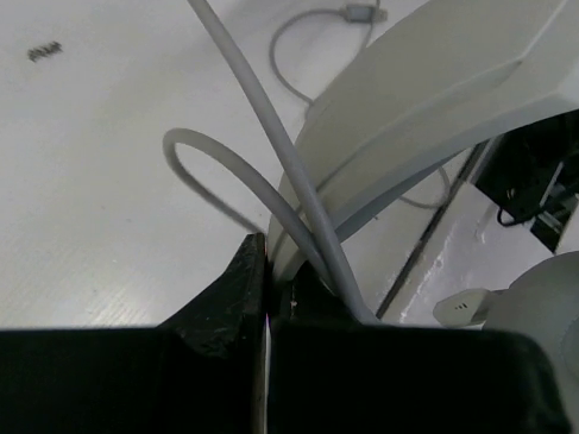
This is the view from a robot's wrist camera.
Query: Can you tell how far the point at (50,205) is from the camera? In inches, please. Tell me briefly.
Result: Looks like 15.4 inches.
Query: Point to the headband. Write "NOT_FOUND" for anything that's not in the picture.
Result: (479,64)
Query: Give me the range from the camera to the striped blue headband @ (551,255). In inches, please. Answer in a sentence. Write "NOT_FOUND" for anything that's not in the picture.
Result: NOT_FOUND
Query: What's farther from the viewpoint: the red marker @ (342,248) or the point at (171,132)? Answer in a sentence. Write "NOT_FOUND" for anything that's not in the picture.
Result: NOT_FOUND
